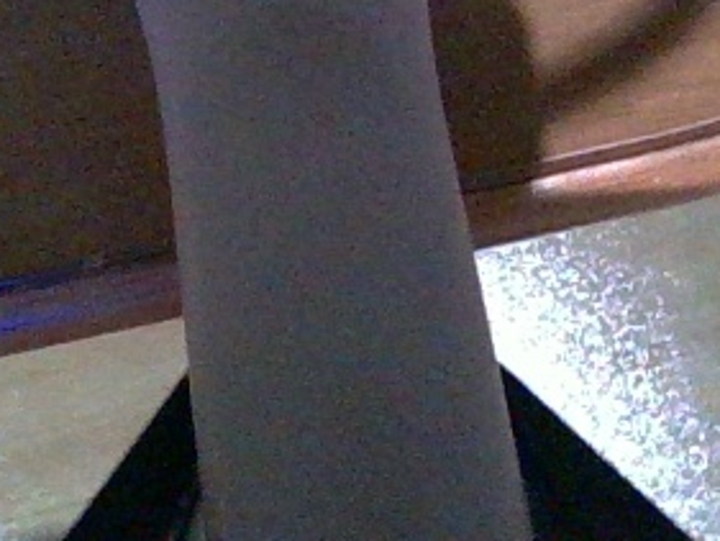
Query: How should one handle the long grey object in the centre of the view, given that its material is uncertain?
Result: It should be held gently but securely by its two long sides, without bending or squeezing it hard.
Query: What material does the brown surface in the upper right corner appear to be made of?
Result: It appears to be made of wood.
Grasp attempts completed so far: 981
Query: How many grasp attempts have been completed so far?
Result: 981 grasp attempts
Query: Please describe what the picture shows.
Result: The picture shows a long, plain grey object close to the camera, with dark angled shapes on both sides of its lower part, in front of a brown wood-like surface with a raised edge and a pale, textured surface that is brightly lit on the right.
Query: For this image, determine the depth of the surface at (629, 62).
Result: 139 mm
